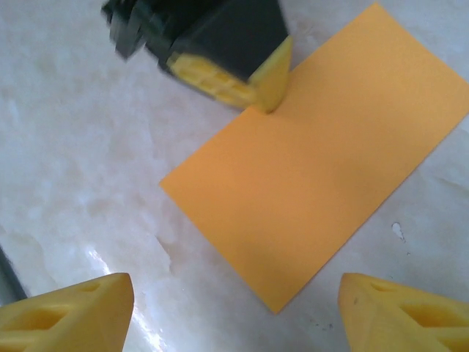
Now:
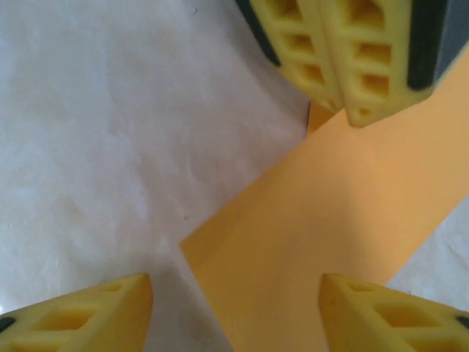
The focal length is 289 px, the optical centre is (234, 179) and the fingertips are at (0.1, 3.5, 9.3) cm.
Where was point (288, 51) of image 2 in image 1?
[210, 90]
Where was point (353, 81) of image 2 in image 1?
[235, 91]
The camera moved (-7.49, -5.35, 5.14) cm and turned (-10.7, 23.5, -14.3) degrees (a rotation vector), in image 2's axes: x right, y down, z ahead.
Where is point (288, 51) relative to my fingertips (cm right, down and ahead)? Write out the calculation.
Same point in image 1: (210, 90)
Lens distortion: small
With the camera's turn undone = (210, 90) rotated by (10.7, -23.5, 14.3) degrees = (109, -9)
Parallax in x = 109 - 288 = -179 px
Pixels from centre = 109 - 234 = -125 px
Depth = (focal length × move right - pixels from centre × move ahead) / parallax = (289 × (-7.49) - (-125) × 5.14) / (-179) = (-2164.61 - (-642.5)) / (-179) = -1522.11 / (-179) = 8.5 cm
Right of the camera = (x - centre x) × depth / focal length = (288 - 234) × 8.5 / 289 = 1.6 cm
Down from the camera = (y - centre y) × depth / focal length = (51 - 179) × 8.5 / 289 = -3.8 cm
Offset = (right, down, depth) - fingertips = (1.6, -3.8, 8.5) - (0.1, 3.5, 9.3) = (1.5, -7.3, -0.8) cm
Between the fingers? no
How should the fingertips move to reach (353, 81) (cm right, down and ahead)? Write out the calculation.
Same point in image 1: (235, 91)
Lens distortion: small
With the camera's turn undone = (235, 91) rotated by (10.7, -23.5, 14.3) degrees = (139, 6)
Parallax in x = 139 - 353 = -214 px
Pixels from centre = 139 - 234 = -95 px
Depth = (focal length × move right - pixels from centre × move ahead) / parallax = (289 × (-7.49) - (-95) × 5.14) / (-214) = (-2164.61 - (-488.3)) / (-214) = -1676.31 / (-214) = 7.8 cm
Right of the camera = (x - centre x) × depth / focal length = (353 - 234) × 7.8 / 289 = 3.2 cm
Down from the camera = (y - centre y) × depth / focal length = (81 - 179) × 7.8 / 289 = -2.6 cm
Offset = (right, down, depth) - fingertips = (3.2, -2.6, 7.8) - (0.1, 3.5, 9.3) = (3.1, -6.1, -1.5) cm
Between the fingers? no
